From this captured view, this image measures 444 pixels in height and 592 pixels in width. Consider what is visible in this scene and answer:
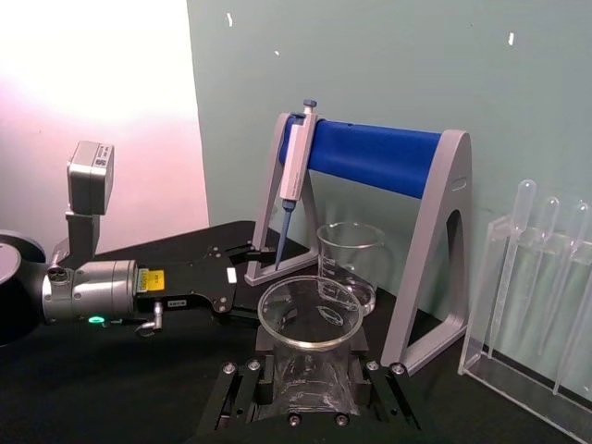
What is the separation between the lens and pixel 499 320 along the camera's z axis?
0.389 metres

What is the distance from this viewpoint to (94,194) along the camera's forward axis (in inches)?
9.95

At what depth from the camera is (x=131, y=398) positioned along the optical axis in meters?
0.382

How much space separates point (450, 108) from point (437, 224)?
165mm

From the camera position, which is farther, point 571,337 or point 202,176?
point 202,176

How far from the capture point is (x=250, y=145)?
0.821 meters

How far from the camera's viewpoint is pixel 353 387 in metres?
0.148

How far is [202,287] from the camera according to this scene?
14.04 inches

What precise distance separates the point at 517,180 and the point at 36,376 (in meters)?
0.579

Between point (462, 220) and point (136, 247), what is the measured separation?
602 millimetres

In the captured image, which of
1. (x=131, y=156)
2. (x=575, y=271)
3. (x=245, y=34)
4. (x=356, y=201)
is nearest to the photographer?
(x=575, y=271)

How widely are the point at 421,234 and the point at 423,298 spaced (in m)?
0.202

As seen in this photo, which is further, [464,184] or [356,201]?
[356,201]

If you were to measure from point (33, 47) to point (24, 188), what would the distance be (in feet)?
1.011

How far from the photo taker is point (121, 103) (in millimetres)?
881

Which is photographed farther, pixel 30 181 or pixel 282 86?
pixel 30 181

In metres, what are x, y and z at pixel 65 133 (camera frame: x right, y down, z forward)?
(-0.532, -0.206, 0.841)

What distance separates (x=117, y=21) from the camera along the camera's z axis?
82.3 centimetres

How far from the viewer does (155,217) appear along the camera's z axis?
40.27 inches

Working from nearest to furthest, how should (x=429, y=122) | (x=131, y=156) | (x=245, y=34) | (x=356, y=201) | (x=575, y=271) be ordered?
(x=575, y=271)
(x=429, y=122)
(x=356, y=201)
(x=245, y=34)
(x=131, y=156)

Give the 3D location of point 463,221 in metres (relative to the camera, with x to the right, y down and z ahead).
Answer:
(0.184, -0.001, 0.392)

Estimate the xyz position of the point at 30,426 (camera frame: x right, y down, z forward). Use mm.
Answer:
(-255, 199, 351)

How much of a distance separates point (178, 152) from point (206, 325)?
62.9 cm
